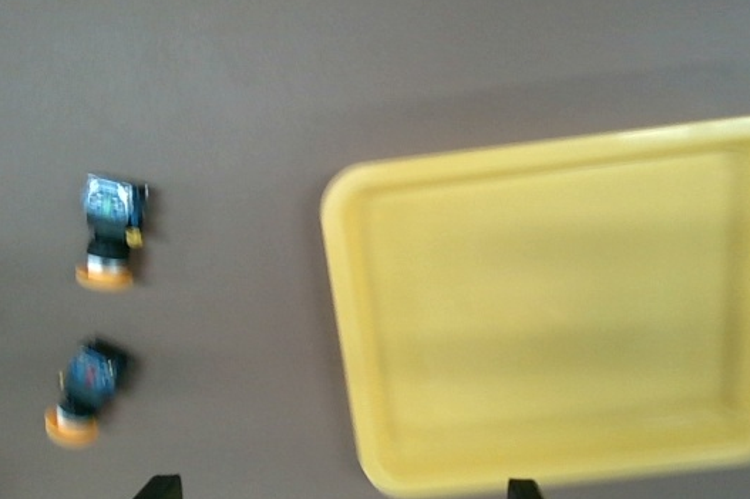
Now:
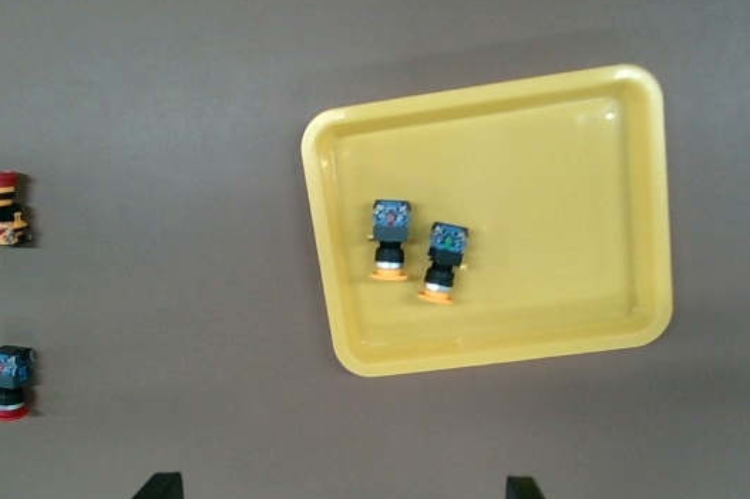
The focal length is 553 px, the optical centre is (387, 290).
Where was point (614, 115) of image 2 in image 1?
[733, 176]
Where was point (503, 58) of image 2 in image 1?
[592, 98]
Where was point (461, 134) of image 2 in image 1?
[531, 194]
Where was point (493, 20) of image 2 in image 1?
[582, 46]
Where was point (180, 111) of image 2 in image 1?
[153, 153]
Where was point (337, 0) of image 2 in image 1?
[373, 10]
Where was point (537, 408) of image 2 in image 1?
out of view
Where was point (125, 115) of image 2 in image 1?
[79, 156]
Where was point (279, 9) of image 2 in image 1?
[291, 18]
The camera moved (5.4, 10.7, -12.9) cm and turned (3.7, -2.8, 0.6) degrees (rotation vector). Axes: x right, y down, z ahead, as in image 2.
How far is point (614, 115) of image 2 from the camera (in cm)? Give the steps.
In image 1: (733, 176)
Lens distortion: small
Corrected for the turn = (733, 176) rotated by (-3.7, 2.8, -0.6) degrees = (766, 206)
Shift in x = 766 − 614 = 152 px
Pixels from centre = 766 − 387 = 379 px
Depth = (focal length × move right − pixels from centre × move ahead) / shift = (553 × 5.4 − 379 × (-12.9)) / 152 = (2986.2 − (-4889.1)) / 152 = 7875.3 / 152 = 51.8 cm
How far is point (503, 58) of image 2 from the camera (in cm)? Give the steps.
In image 1: (592, 98)
Lens distortion: small
Corrected for the turn = (592, 98) rotated by (-3.7, 2.8, -0.6) degrees = (617, 132)
Shift in x = 617 − 503 = 114 px
Pixels from centre = 617 − 387 = 230 px
Depth = (focal length × move right − pixels from centre × move ahead) / shift = (553 × 5.4 − 230 × (-12.9)) / 114 = (2986.2 − (-2967)) / 114 = 5953.2 / 114 = 52.2 cm
